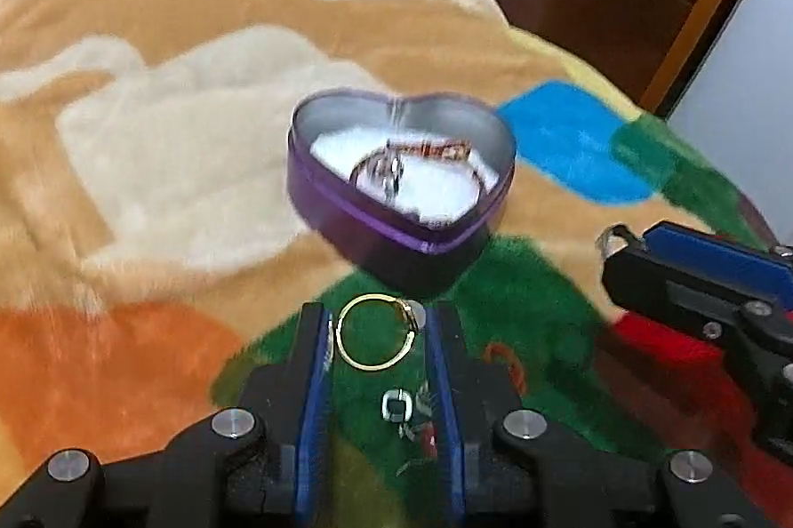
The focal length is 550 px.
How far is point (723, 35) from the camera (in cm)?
104.3
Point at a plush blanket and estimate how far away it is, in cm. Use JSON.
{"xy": [36, 229], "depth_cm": 19.8}
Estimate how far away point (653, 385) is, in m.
0.19
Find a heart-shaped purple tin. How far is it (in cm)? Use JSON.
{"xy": [412, 257], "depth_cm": 19.9}
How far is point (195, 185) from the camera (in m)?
0.23
